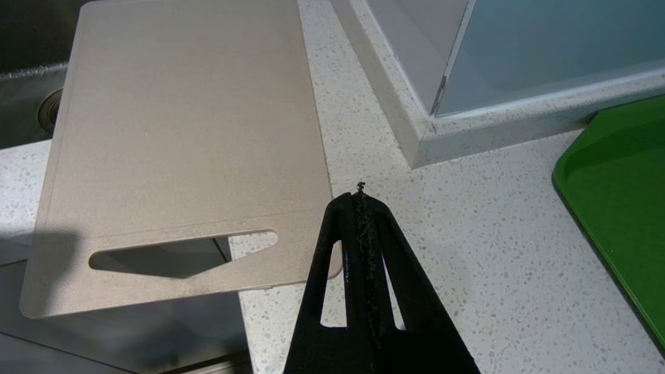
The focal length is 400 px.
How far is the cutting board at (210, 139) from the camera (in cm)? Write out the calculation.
Real size ≈ 24.9 cm
Edges: (48, 162), (319, 125)
Apparent size = √((319 - 48)² + (162 - 125)²) = 274 px
Distance from the camera = focal length × real size / apparent size = 400 × 24.9 / 274 = 36.4 cm
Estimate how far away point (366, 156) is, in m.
0.361
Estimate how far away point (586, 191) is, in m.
0.340
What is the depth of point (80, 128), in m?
0.376
